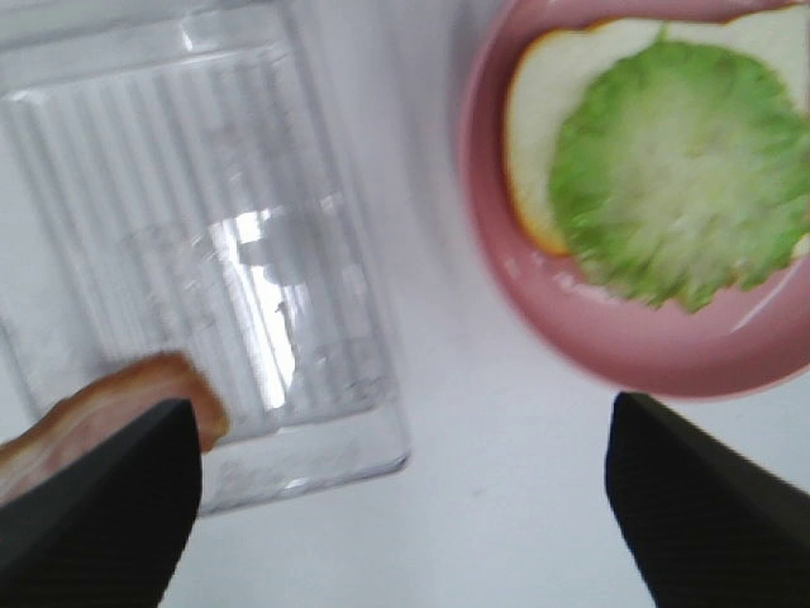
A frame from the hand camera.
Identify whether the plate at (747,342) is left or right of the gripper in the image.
right
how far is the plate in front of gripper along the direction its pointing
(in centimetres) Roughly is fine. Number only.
16
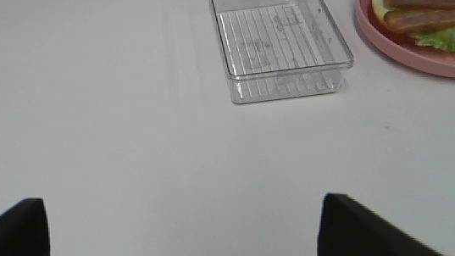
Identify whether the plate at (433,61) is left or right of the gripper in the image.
right
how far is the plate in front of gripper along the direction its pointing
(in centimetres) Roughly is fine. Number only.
35
